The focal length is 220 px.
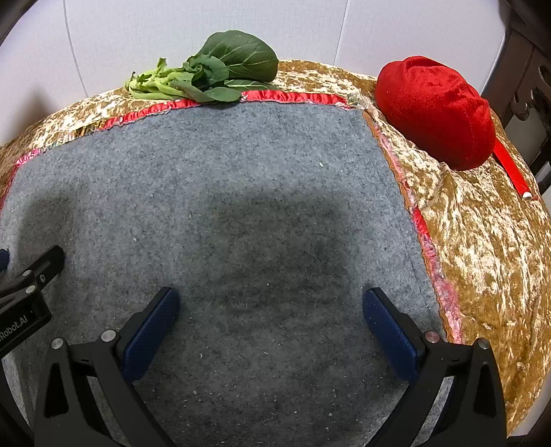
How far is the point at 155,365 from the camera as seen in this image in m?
0.077

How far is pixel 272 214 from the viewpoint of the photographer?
121 mm

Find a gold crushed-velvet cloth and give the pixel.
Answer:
(485, 243)

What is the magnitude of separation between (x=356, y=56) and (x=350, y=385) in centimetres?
37.2

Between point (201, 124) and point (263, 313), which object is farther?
point (201, 124)

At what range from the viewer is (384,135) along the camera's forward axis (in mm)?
153

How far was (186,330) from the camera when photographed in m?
0.089

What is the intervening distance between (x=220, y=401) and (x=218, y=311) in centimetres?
4.5

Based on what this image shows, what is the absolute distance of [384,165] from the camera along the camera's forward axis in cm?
14.0

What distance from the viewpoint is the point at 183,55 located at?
207 mm

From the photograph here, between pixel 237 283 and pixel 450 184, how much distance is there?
0.182 metres

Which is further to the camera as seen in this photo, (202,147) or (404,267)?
(202,147)

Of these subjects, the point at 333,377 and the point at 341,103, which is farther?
the point at 341,103

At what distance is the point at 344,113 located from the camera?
16.0 cm

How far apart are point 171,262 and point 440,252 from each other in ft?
0.545

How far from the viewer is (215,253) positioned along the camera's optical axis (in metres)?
0.110

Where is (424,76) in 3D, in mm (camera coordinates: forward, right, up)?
(146, 153, 151)

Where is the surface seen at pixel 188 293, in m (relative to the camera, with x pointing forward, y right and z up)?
(0.098, -0.043, -0.035)
